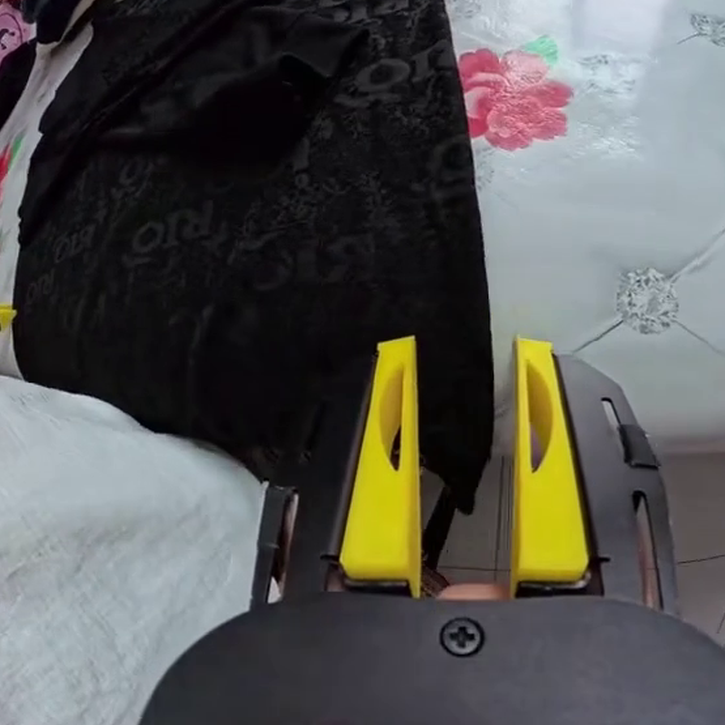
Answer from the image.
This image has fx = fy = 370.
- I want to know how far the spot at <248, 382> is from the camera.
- 22.6 cm
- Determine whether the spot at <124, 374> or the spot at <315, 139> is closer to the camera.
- the spot at <315, 139>
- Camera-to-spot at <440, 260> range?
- 17.8 cm
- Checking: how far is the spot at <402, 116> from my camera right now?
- 18.7 cm
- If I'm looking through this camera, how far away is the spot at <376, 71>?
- 19.4 cm
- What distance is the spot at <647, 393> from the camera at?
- 14.8 cm
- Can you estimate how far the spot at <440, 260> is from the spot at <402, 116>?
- 9.5 cm
